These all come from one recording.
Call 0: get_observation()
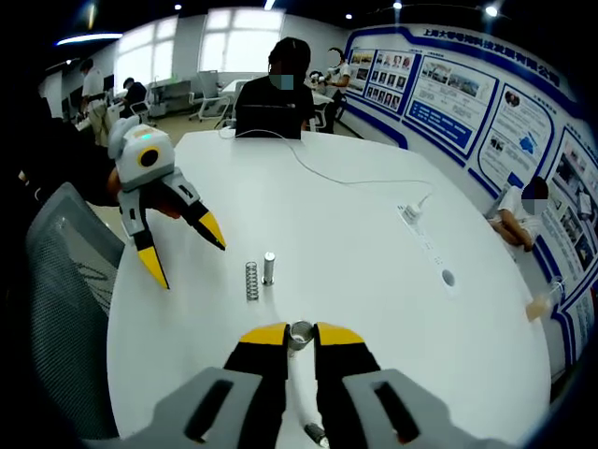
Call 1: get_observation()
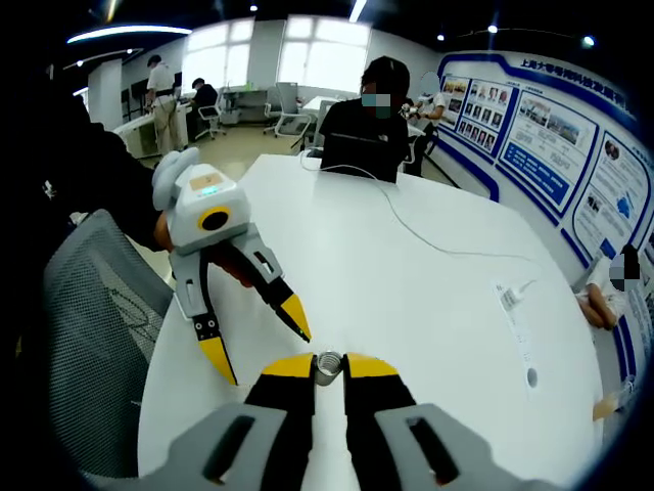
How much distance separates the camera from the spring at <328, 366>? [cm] Close to 11.8 cm.
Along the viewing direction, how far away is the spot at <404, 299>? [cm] The camera is 30.7 cm from the spot at <404, 299>.
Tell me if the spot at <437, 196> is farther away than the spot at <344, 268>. Yes.
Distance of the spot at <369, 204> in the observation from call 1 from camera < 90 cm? Yes.
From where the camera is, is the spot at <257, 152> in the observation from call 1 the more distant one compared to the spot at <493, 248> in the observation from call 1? Yes.
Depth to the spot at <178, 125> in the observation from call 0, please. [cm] That's 264.0 cm.
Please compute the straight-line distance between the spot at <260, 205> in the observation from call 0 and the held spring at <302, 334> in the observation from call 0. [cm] ~28.0 cm
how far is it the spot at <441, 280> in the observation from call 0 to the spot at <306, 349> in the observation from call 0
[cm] Close to 29.3 cm.
